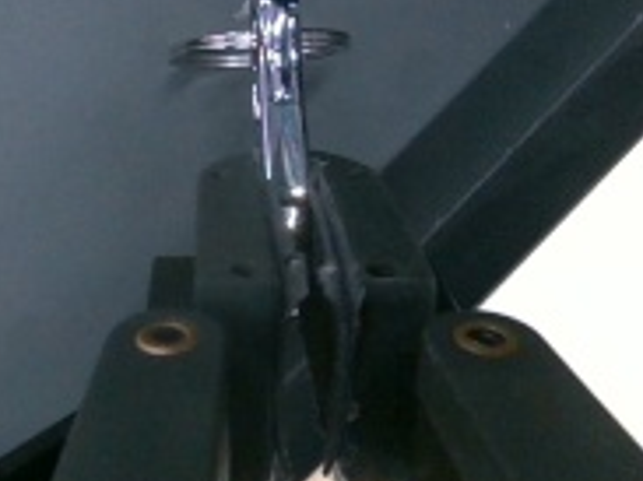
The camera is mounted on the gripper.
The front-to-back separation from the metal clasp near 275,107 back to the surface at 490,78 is 5.4cm.
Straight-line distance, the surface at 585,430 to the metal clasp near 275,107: 5.1cm.
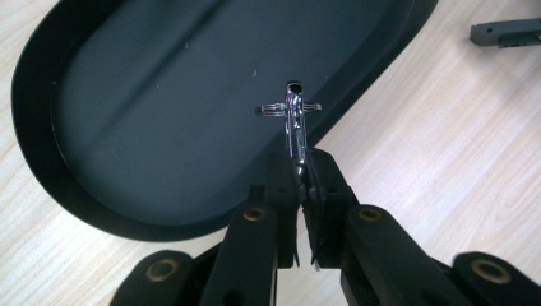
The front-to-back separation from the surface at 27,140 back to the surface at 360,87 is 5.2cm.
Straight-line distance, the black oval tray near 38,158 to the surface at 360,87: 20.6cm.
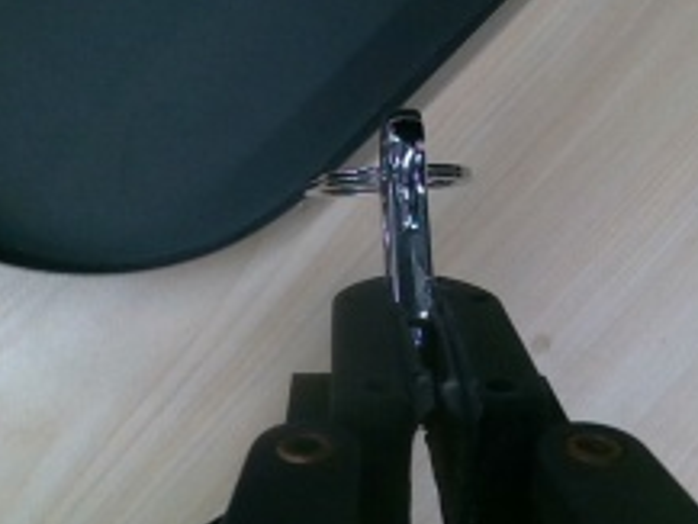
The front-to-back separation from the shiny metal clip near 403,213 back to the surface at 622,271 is 12.3cm.
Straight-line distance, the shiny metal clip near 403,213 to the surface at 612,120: 14.7cm.
